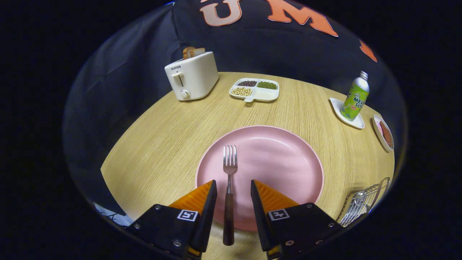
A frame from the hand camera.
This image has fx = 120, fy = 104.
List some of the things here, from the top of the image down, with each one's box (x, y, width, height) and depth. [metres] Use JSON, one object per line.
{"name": "white toaster", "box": [165, 52, 54, 49], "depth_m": 0.291}
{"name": "white divided tray", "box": [229, 78, 50, 25], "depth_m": 0.329}
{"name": "pink plate", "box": [196, 126, 128, 105], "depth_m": 0.193}

